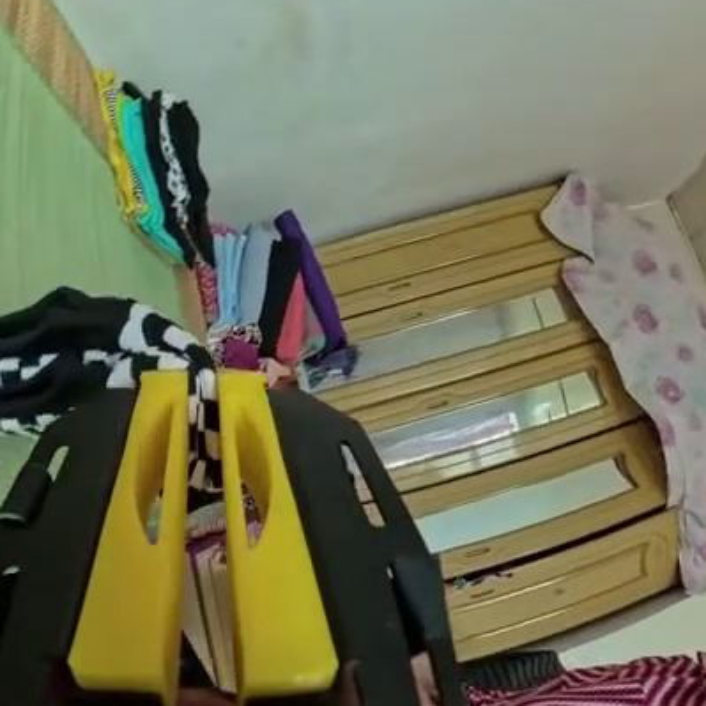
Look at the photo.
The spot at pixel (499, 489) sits 216.9 centimeters from the camera.
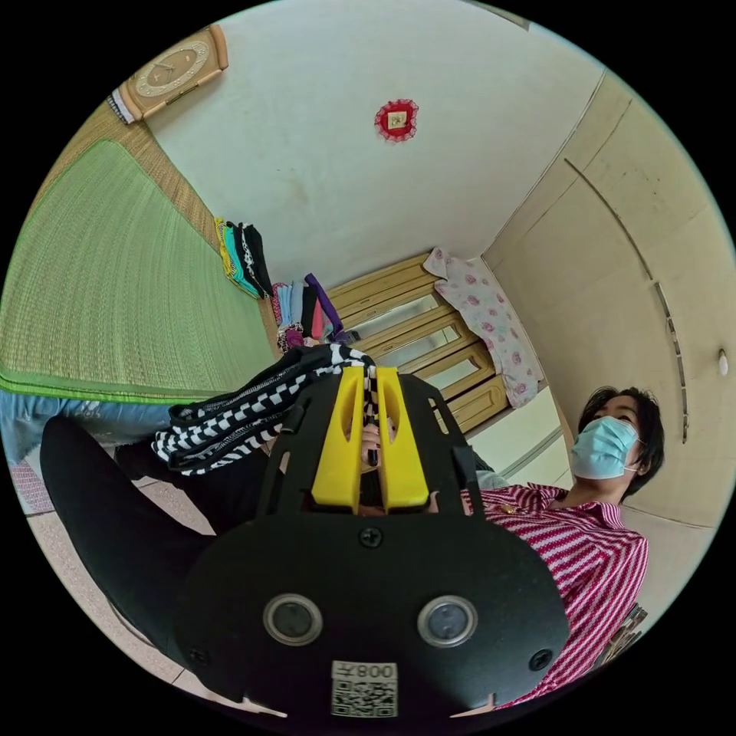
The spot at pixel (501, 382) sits 209.1 centimeters from the camera.
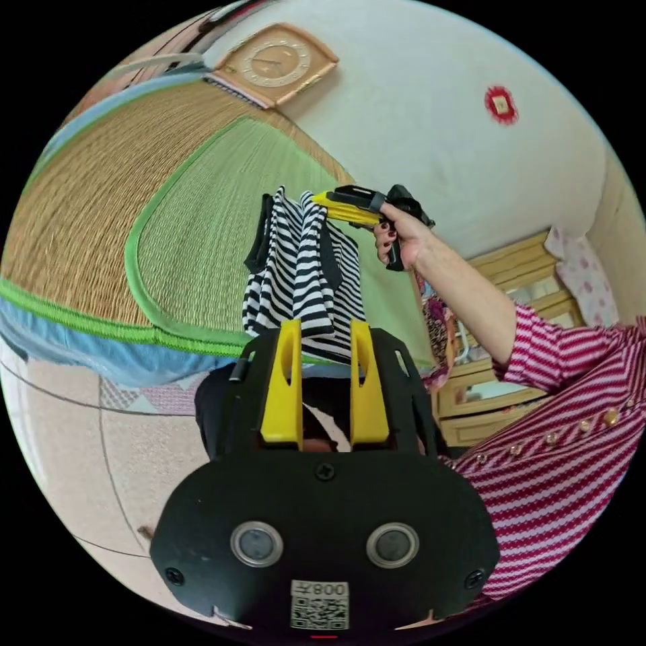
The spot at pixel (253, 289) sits 24.3 centimeters from the camera.
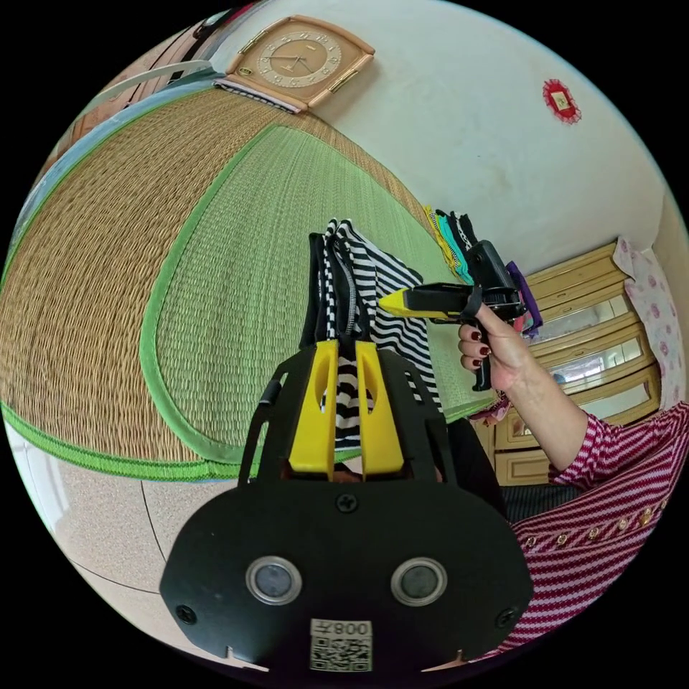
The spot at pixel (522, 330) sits 130.1 centimeters from the camera.
